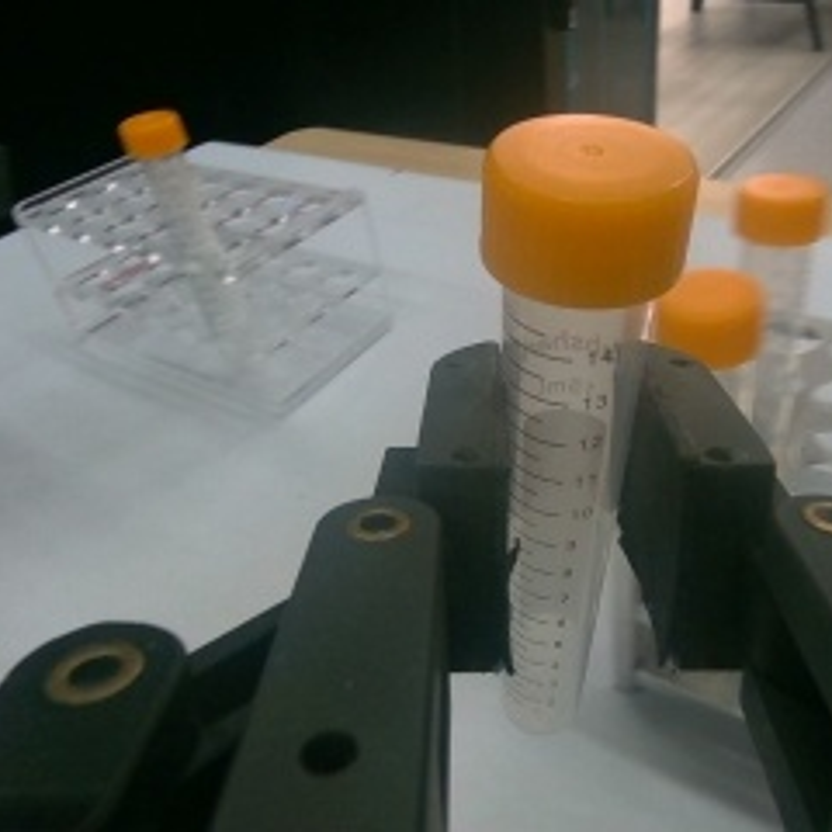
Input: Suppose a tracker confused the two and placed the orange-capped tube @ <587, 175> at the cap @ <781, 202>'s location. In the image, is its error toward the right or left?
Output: Right
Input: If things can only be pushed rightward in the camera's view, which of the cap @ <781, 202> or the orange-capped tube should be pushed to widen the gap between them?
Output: The cap
